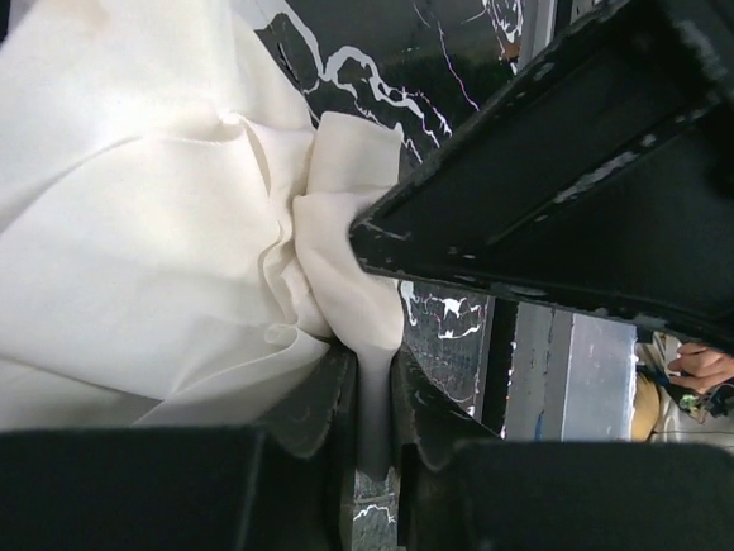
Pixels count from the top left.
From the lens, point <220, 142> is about 10.3 cm away.
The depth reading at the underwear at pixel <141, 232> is 9.1 cm.
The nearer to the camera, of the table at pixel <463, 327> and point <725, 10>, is point <725, 10>.
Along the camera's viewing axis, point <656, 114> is 8.4 cm out.
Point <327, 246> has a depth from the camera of 12.4 cm.
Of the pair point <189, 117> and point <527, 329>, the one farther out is point <527, 329>.
